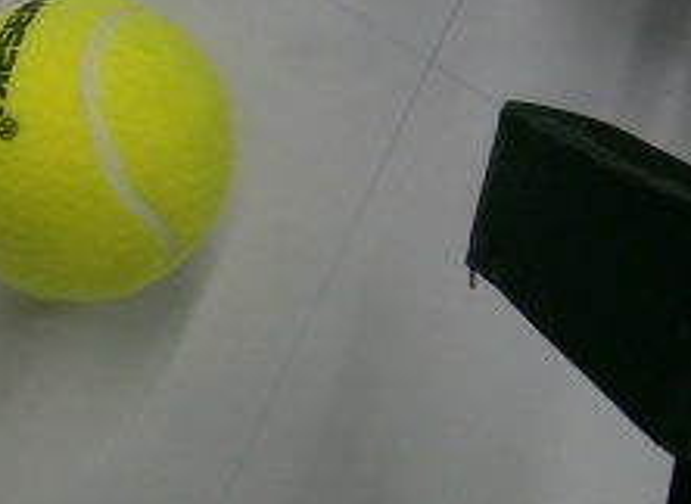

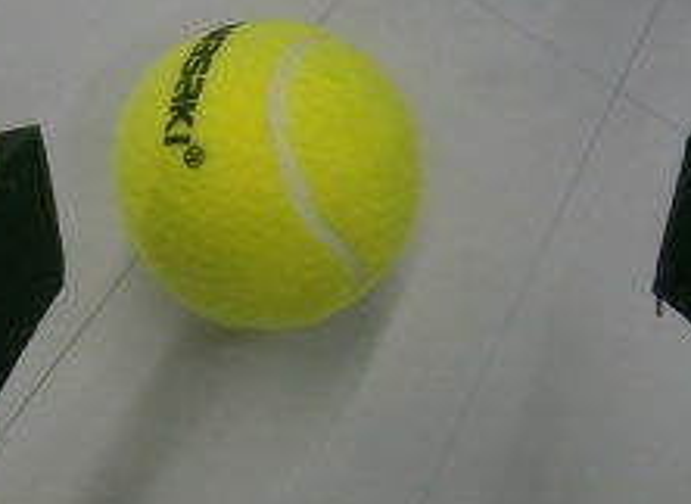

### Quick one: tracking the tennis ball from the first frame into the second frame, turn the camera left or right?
Right

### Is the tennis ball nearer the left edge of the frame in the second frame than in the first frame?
No

